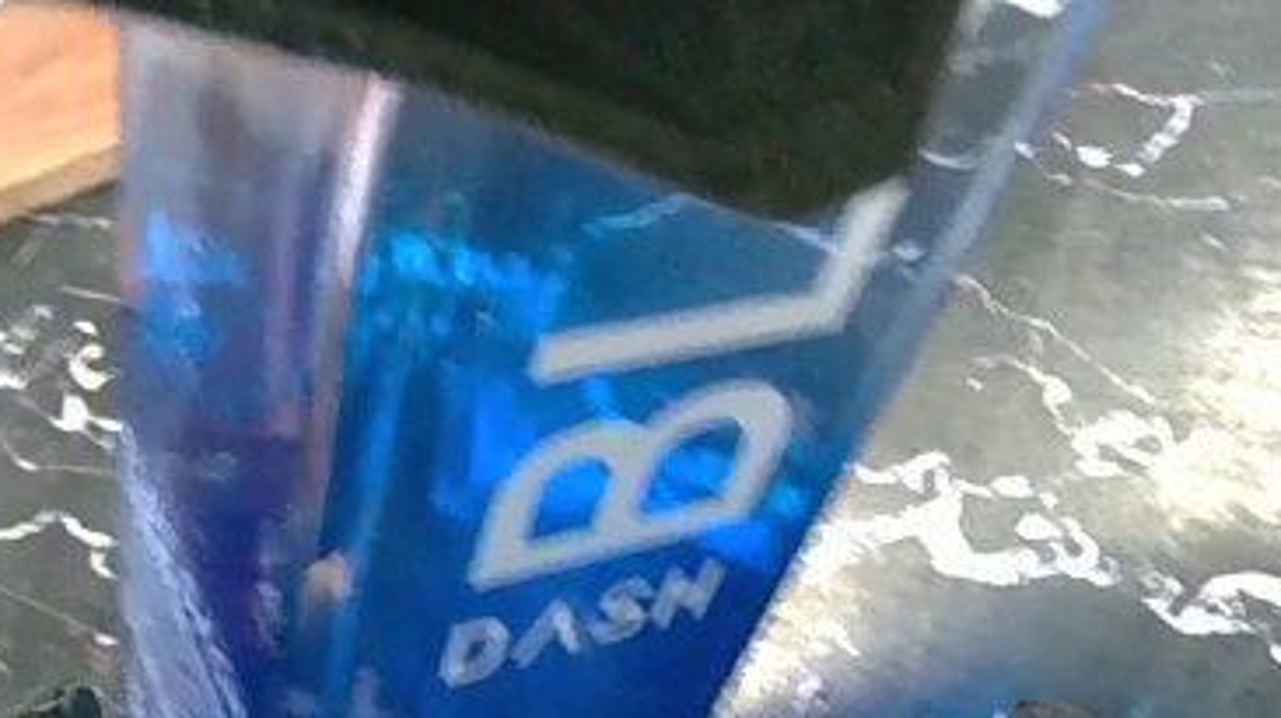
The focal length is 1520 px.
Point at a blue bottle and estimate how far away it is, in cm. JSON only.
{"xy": [505, 383], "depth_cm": 11.2}
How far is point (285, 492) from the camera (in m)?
0.120
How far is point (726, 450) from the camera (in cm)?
13.1
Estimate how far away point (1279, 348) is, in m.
0.244
